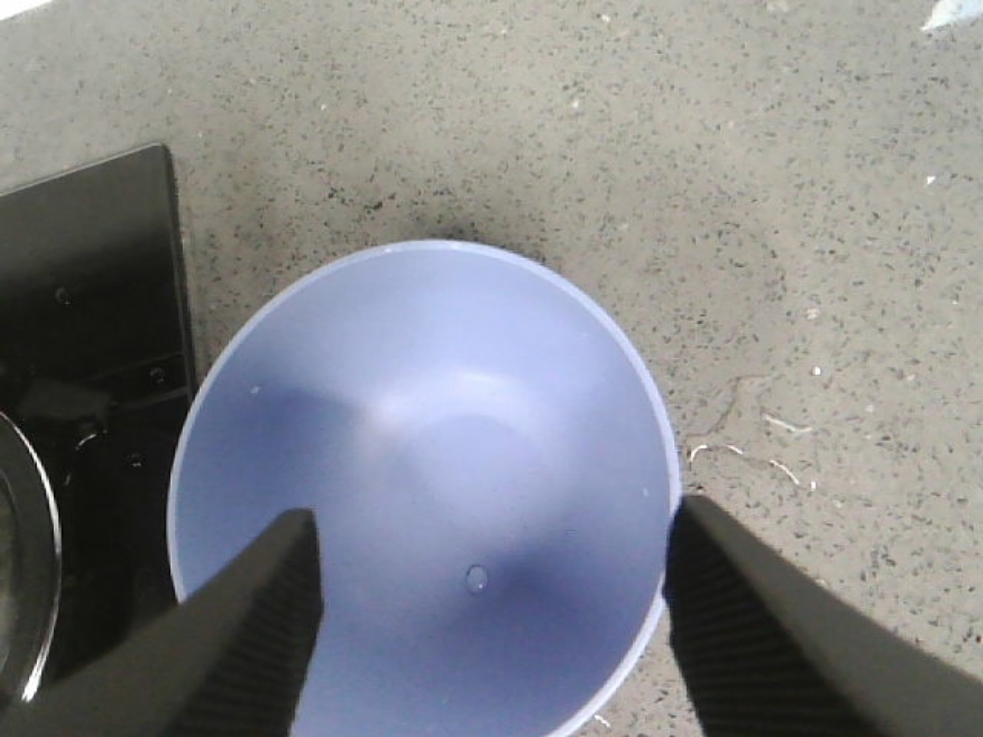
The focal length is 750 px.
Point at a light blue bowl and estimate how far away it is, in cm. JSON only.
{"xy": [432, 392], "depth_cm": 28.6}
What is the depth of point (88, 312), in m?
0.33
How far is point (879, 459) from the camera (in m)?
0.26
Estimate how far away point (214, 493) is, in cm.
23.6
